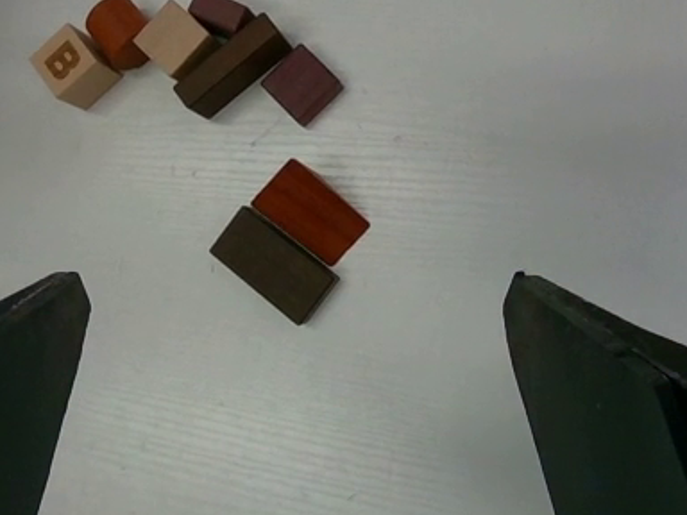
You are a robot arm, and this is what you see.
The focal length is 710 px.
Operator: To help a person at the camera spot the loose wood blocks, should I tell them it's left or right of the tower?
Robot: left
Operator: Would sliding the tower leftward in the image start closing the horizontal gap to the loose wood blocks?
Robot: yes
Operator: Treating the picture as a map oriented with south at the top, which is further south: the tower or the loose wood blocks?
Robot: the loose wood blocks
